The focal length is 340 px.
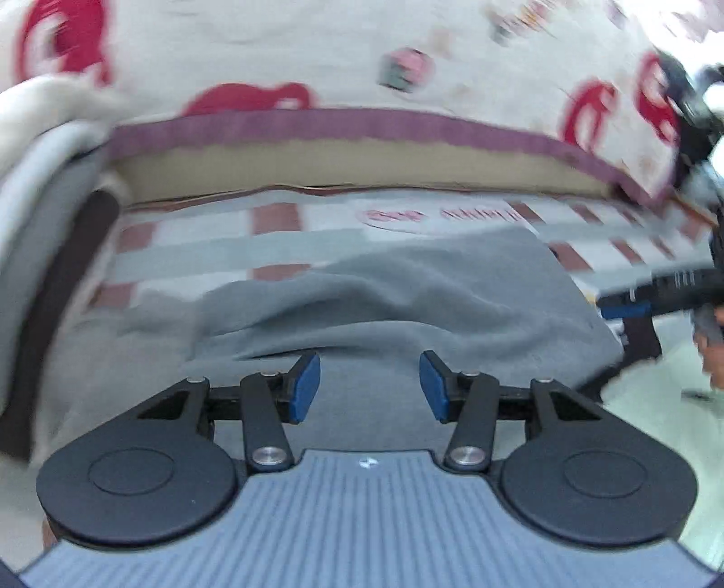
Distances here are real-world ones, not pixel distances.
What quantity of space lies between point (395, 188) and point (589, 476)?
527 mm

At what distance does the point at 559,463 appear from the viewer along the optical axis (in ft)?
0.17

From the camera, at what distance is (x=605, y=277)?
1.460 ft

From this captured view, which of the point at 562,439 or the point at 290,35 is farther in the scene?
the point at 290,35

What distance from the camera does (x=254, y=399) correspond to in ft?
0.28

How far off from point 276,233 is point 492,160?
1.293ft

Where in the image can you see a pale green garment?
(669, 407)

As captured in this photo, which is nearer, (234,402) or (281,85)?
(234,402)

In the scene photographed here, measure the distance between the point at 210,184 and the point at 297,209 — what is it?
0.449 ft

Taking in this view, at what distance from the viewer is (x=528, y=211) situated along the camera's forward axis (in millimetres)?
572

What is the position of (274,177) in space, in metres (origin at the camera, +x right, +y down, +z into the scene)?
(-0.134, -0.154, 0.470)

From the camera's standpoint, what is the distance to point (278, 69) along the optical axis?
370 mm

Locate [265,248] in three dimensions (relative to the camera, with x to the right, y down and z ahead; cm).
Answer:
(-12.3, -4.2, 40.1)

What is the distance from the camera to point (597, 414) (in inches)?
2.65

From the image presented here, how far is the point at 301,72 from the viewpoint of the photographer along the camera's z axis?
38.1 centimetres

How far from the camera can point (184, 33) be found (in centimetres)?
29.6

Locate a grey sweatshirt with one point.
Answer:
(398, 298)

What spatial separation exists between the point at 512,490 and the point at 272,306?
231mm

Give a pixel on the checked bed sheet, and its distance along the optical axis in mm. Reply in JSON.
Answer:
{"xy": [276, 222], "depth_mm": 443}

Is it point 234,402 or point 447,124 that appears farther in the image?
point 447,124
